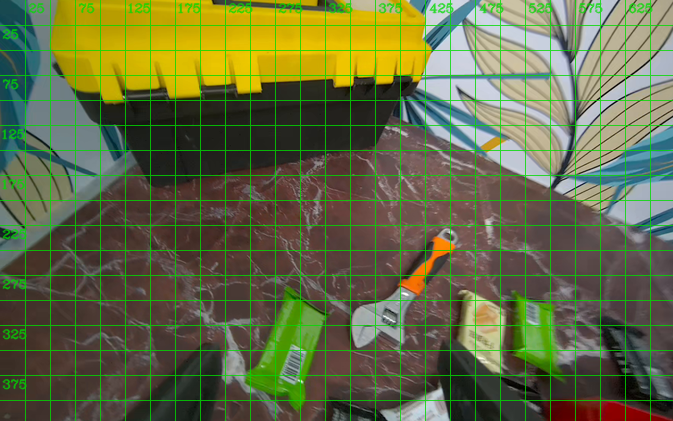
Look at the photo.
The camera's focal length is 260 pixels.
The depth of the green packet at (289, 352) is 234mm.
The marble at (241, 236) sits 295mm from the camera.
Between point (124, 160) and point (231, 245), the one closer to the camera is point (231, 245).
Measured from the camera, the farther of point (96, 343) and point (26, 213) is point (26, 213).
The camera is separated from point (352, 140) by 391mm.
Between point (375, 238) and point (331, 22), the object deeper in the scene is point (375, 238).
